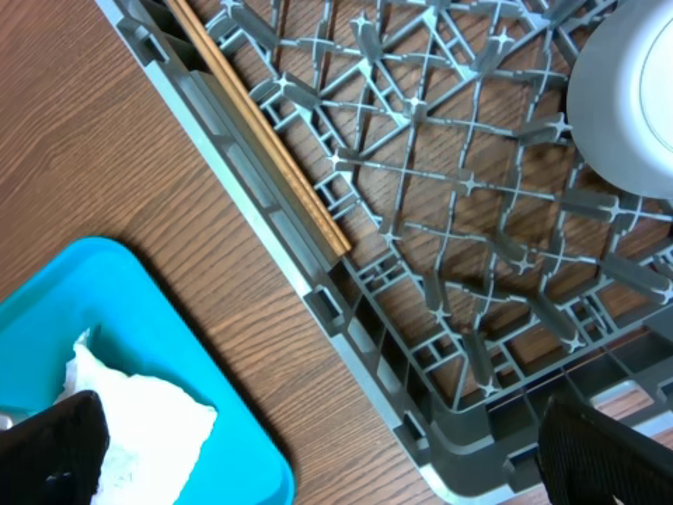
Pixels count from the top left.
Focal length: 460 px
Question: To keep the part of the rack seen at (466,211) in the shot while discarding one half, left or right, which half goes?
Answer: left

Question: After spinning the image half a turn, is the rack seen at (466,211) on the right-hand side?
Answer: no

